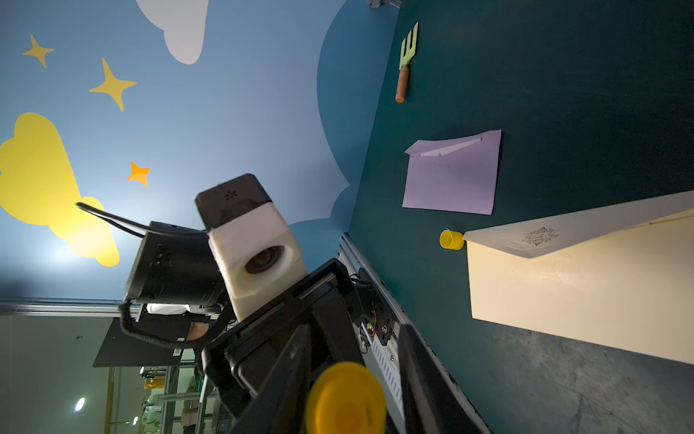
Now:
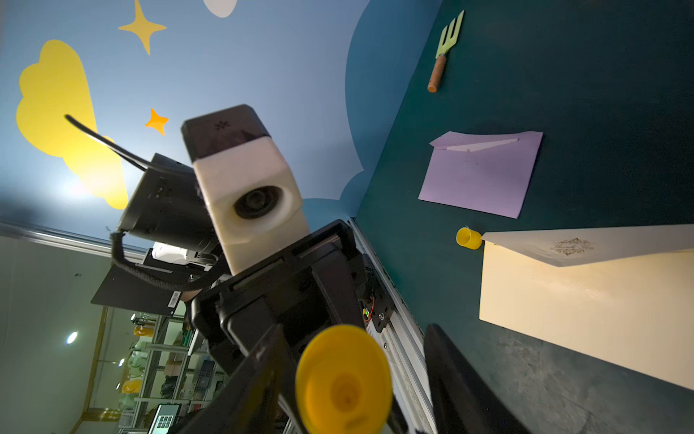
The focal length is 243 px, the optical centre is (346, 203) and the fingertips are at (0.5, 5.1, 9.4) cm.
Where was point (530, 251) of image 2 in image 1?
[504, 246]
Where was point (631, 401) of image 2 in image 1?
[614, 378]
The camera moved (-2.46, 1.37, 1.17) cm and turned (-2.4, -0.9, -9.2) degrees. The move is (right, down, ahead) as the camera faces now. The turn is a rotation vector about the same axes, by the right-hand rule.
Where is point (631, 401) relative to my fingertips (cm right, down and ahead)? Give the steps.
Same point in image 1: (614, 378)
Lens distortion: small
With the camera's turn undone = (614, 378) rotated by (2.4, 0.9, 9.2) degrees = (583, 405)
Parallax in x = 583 - 631 = -48 px
Pixels from centre = 583 - 346 = 237 px
Depth = (focal length * move right - pixels from centre * move ahead) / parallax = (243 * (-2.46) - 237 * 1.17) / (-48) = (-597.78 - 277.29) / (-48) = -875.07 / (-48) = 18.2 cm
Right of the camera ~ 21.3 cm
Down from the camera ~ 14.0 cm
Offset = (right, down, depth) - fingertips = (21.3, 14.0, 18.2) - (0.5, 5.1, 9.4) = (20.8, 8.9, 8.8) cm
Between the fingers? no
